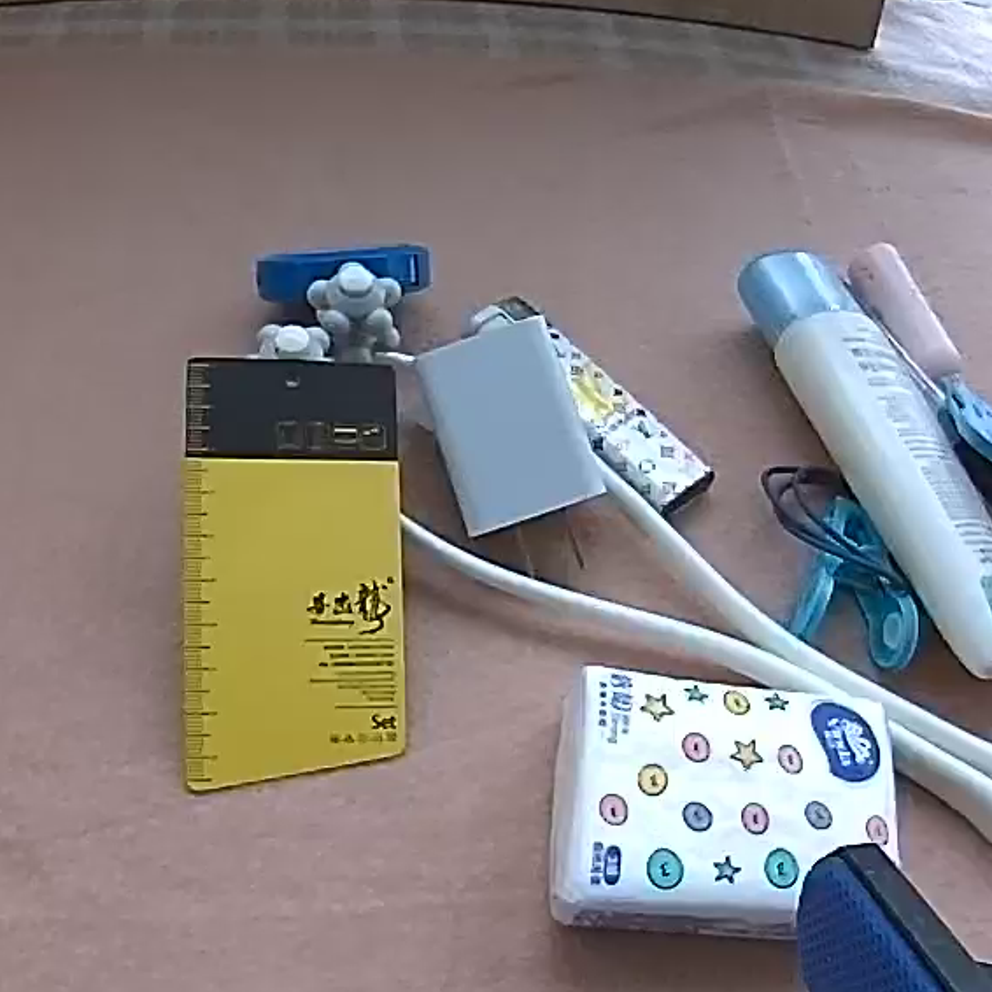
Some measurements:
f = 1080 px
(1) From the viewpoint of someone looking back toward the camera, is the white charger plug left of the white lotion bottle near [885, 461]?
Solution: no
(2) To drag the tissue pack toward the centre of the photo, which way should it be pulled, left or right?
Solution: left
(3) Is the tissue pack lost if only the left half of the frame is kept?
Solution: yes
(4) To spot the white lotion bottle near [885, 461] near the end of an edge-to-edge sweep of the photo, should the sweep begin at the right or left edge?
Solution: left
